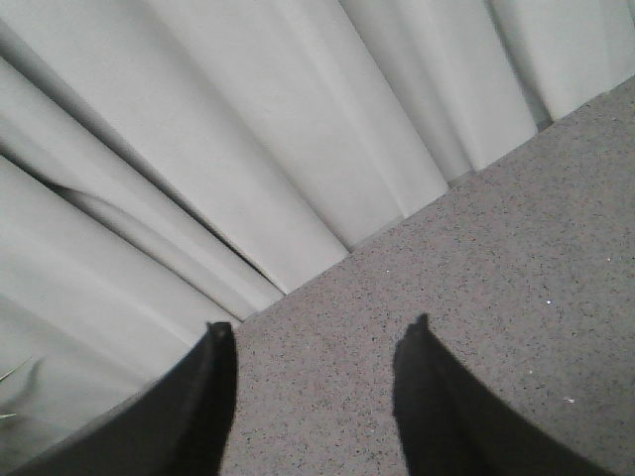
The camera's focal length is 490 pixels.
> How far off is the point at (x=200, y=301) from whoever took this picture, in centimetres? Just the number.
62.2
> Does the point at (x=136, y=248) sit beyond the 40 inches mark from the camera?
no
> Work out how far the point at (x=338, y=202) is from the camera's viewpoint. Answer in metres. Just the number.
0.626
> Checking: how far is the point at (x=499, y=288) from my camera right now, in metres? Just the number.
0.523
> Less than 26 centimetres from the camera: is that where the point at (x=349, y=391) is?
no
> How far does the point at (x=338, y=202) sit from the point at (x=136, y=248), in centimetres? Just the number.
24.9
